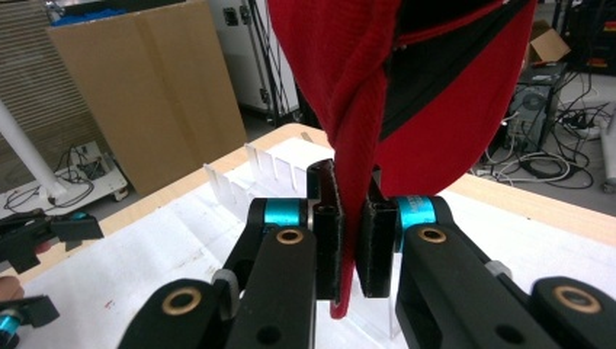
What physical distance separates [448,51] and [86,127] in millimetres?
2539

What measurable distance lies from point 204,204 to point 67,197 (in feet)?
5.464

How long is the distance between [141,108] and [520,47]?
176.4 cm

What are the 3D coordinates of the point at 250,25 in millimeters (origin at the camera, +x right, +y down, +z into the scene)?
(-340, -884, 1874)

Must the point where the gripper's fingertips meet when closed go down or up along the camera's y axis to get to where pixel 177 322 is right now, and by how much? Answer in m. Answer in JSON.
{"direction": "down", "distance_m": 0.017}

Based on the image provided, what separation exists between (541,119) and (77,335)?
68.93 inches

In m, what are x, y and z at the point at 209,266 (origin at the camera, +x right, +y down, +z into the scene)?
(-0.108, 0.102, 0.347)

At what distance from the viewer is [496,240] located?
1.024 feet

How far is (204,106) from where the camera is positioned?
1.793 m

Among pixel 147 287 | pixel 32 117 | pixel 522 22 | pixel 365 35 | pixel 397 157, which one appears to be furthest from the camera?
pixel 32 117

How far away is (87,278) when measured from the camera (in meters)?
0.366

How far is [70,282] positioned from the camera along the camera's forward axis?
0.365 metres

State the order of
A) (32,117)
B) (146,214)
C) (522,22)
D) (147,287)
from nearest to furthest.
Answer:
(522,22) < (147,287) < (146,214) < (32,117)

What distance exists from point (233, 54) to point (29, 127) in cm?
131.7

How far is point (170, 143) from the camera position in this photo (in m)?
1.743

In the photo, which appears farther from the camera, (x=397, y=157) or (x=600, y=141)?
(x=600, y=141)

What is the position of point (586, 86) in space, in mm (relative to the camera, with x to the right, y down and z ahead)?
(1731, -544, 1949)

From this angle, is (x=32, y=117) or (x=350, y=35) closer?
(x=350, y=35)

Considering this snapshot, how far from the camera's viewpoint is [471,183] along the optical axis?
16.42 inches

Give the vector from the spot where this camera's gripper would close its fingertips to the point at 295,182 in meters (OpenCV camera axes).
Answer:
(-0.023, 0.004, 0.270)

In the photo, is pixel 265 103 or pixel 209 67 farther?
pixel 265 103

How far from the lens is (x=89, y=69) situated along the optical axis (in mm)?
1412

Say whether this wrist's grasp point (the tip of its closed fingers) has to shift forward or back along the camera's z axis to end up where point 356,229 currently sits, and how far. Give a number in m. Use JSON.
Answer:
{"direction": "back", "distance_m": 0.023}

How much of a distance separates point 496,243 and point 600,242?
0.285 ft

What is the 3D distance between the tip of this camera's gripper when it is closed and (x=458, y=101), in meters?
0.079

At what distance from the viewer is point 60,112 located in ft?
6.685

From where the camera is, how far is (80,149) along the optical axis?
1846 millimetres
